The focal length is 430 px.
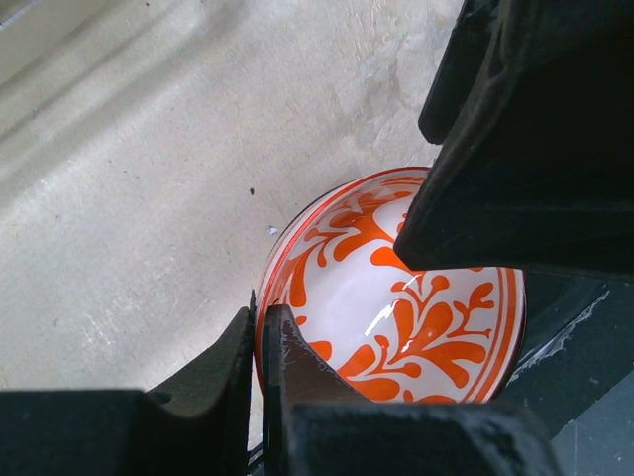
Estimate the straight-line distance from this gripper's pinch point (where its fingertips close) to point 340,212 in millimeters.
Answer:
47

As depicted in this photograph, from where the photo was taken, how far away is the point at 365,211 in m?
0.171

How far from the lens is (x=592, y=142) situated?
8.4 cm

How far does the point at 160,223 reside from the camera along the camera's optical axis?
24.7cm

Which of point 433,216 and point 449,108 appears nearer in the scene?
point 433,216

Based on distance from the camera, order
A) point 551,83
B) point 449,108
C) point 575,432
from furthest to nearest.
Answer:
point 575,432, point 449,108, point 551,83

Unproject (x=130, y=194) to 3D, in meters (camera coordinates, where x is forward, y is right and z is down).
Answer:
(0.244, -0.110, -0.025)

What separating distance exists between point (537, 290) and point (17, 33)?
1.132 ft

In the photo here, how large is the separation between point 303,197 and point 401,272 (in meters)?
0.088

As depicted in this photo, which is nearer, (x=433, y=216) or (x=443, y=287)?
(x=433, y=216)

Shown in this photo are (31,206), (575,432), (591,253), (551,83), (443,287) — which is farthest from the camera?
(575,432)

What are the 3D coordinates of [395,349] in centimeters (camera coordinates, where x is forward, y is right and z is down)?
(20.0, 3.6, 5.2)

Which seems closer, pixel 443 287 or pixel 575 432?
pixel 443 287

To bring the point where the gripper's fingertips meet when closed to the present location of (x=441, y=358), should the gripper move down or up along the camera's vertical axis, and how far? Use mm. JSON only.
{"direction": "down", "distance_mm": 27}

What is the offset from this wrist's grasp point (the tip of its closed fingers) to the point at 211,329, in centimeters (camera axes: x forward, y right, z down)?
(10.7, -4.7, 2.9)

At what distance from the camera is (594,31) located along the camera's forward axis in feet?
0.214

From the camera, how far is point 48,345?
9.55 inches

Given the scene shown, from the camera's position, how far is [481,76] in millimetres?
83

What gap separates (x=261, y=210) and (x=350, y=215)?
0.319 feet

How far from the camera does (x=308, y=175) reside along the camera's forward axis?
0.256 meters

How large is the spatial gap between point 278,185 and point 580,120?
188mm

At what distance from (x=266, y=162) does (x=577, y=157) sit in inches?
7.34

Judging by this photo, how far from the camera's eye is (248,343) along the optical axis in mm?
111

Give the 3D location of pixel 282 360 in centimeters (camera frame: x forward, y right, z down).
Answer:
(9.7, -0.8, 2.8)

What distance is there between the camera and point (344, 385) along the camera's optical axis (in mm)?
82

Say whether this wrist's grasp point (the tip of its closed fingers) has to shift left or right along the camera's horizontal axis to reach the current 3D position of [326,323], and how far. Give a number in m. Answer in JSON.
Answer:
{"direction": "right", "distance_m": 0.021}

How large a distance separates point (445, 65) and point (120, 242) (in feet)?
0.644
